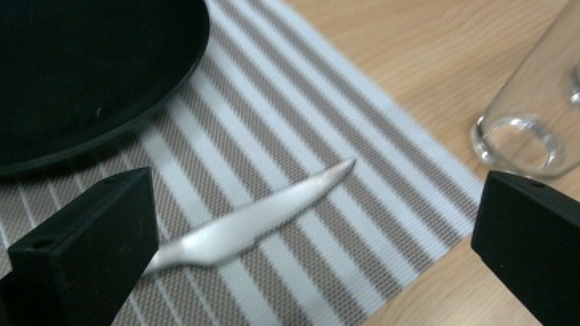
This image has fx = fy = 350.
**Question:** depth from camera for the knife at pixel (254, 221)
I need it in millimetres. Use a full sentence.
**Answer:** From the viewpoint of this photo, the knife at pixel (254, 221) is 174mm away.

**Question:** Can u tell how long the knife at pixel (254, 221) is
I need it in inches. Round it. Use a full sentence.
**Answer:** The estimate for the length of the knife at pixel (254, 221) is 4in.

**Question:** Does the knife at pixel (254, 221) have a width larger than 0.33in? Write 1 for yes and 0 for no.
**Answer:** 1

